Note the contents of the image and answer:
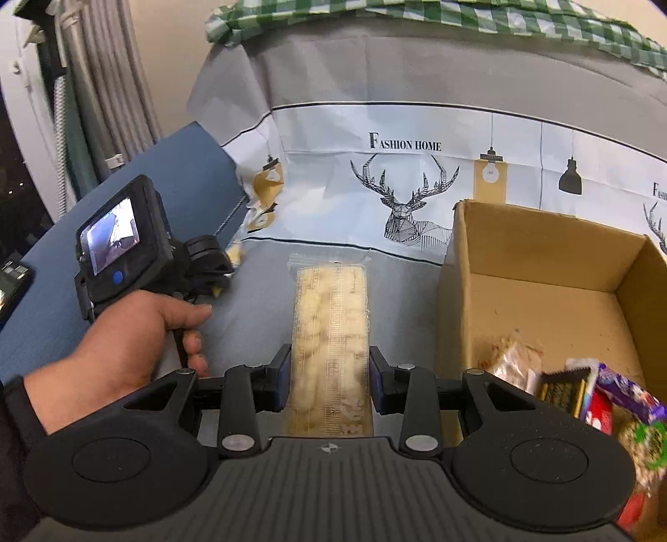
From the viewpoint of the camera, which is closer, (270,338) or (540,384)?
(540,384)

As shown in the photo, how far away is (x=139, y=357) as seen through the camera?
0.148m

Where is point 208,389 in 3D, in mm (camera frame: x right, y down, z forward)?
(-37, 33, 85)

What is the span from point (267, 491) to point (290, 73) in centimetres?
58.2

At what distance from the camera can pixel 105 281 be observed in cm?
17.2

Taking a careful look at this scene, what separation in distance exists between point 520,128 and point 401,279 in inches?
13.94

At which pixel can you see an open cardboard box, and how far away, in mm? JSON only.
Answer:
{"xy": [542, 250], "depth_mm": 304}

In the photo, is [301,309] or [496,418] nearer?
[496,418]

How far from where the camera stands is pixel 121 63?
570 mm

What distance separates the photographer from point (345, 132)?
0.498 m

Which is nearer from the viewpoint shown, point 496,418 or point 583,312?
point 496,418

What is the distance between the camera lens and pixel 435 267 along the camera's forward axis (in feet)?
1.346

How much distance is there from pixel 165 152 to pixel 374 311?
398 mm

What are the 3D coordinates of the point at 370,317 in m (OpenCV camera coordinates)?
(0.047, 0.044, 0.362)

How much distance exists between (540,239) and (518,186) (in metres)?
0.220

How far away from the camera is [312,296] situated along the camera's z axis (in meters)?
0.153

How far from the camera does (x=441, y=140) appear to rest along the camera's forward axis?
1.566ft

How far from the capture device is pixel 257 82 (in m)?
0.457
